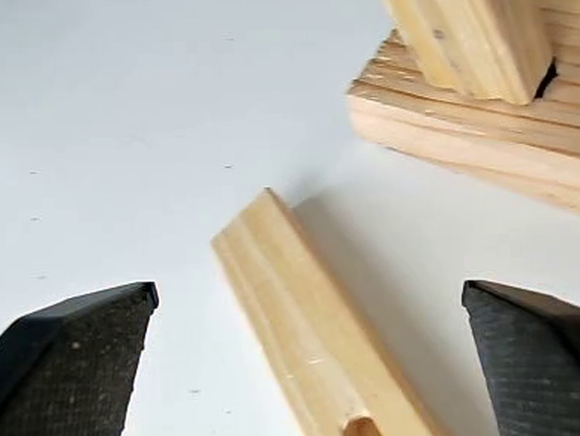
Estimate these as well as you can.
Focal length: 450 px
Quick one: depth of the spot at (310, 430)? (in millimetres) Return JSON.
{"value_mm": 139}
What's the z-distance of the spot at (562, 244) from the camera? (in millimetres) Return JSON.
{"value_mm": 159}
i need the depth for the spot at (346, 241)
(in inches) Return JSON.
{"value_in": 7.7}
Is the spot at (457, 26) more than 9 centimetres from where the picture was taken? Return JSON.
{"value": true}
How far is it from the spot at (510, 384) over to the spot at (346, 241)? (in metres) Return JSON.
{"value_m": 0.121}
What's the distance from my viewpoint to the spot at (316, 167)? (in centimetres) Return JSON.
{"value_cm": 22.6}
